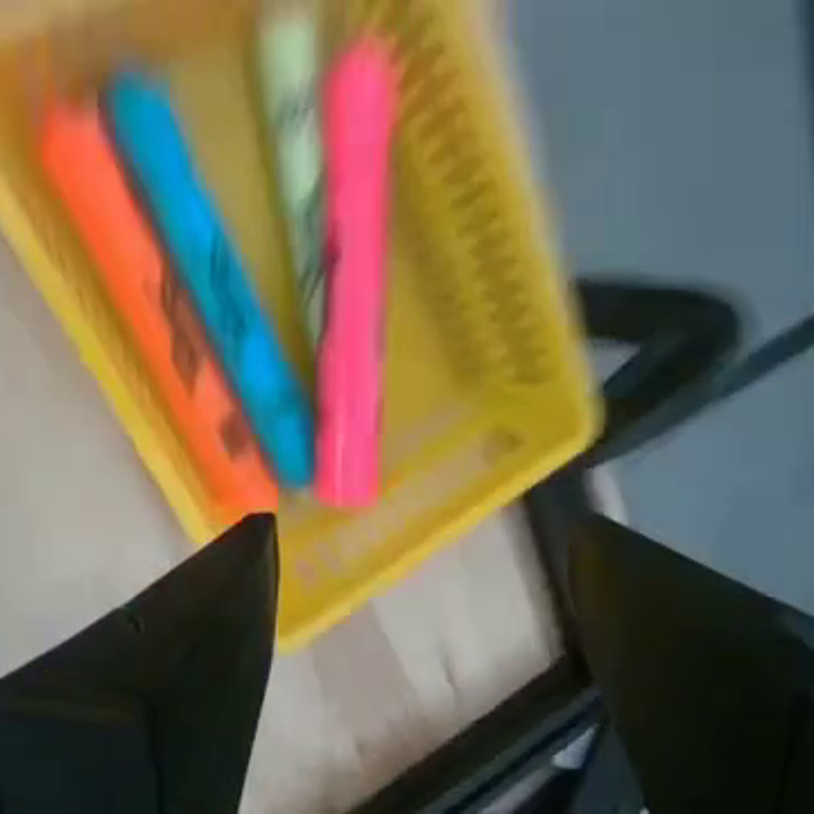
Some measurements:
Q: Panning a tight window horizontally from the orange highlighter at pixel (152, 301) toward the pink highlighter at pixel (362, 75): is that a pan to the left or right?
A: right
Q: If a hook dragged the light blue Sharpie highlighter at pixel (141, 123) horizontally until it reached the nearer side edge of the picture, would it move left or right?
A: left
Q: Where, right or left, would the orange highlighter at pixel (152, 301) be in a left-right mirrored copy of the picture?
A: right
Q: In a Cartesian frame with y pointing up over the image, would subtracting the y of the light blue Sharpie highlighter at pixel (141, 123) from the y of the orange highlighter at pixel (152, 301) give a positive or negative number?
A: negative
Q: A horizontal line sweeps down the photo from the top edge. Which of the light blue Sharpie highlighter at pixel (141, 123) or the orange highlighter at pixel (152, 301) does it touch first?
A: the light blue Sharpie highlighter
